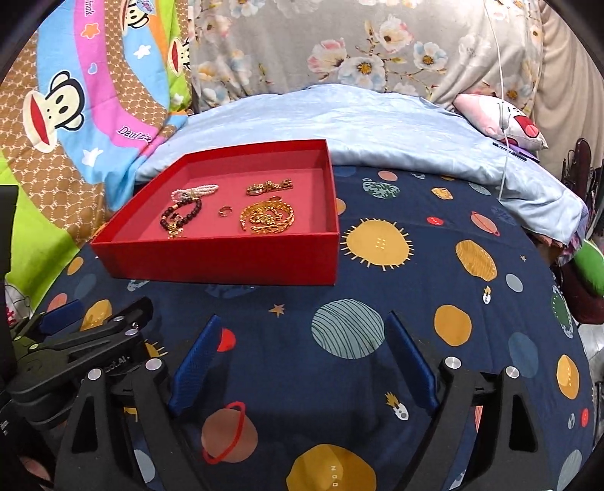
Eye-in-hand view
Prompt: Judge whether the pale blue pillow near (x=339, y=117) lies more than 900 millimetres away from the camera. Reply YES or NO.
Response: NO

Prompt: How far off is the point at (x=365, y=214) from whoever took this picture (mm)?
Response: Somewhere near 250 millimetres.

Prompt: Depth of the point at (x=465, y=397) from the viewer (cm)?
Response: About 4.8 centimetres.

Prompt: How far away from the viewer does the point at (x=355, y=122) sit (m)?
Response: About 0.492 metres.

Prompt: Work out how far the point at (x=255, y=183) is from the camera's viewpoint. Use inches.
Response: Roughly 12.7 inches from the viewpoint.

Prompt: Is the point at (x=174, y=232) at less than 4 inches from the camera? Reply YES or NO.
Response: NO

